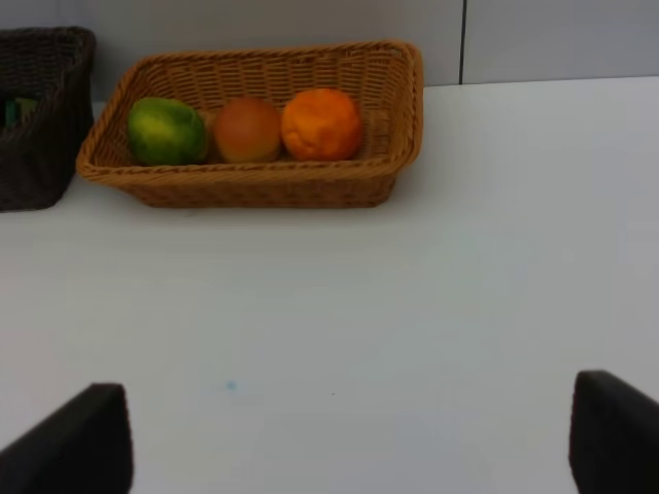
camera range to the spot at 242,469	0.395 metres
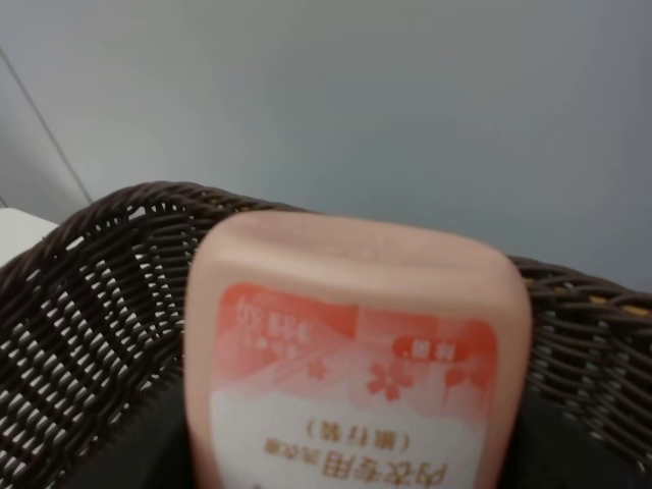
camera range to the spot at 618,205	0.383 metres
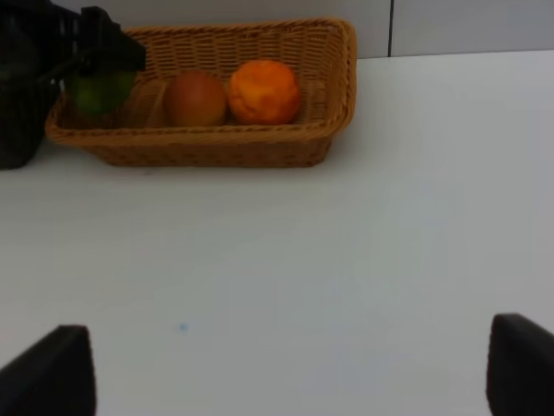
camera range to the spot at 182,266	0.479 metres
